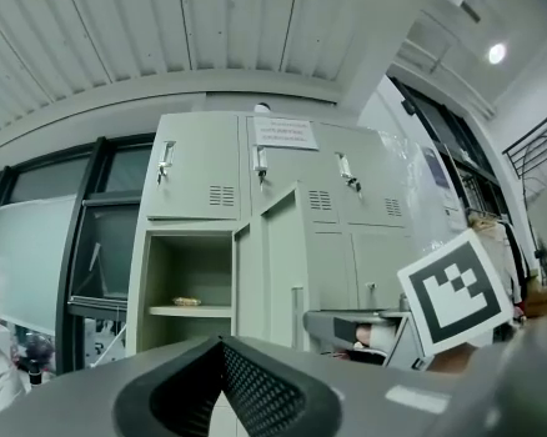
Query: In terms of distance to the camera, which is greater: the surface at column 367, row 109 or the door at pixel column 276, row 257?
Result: the surface at column 367, row 109
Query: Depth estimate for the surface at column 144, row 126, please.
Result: roughly 137.0 centimeters
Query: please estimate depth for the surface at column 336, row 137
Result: roughly 72.4 centimeters
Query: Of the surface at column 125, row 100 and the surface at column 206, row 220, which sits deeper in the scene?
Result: the surface at column 125, row 100
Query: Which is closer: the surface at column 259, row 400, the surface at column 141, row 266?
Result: the surface at column 259, row 400
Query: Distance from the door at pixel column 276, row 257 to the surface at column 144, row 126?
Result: roughly 177.7 centimeters
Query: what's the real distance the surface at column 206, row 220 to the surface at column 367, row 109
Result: roughly 183.2 centimeters
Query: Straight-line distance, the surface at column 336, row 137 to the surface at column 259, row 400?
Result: roughly 80.6 centimeters
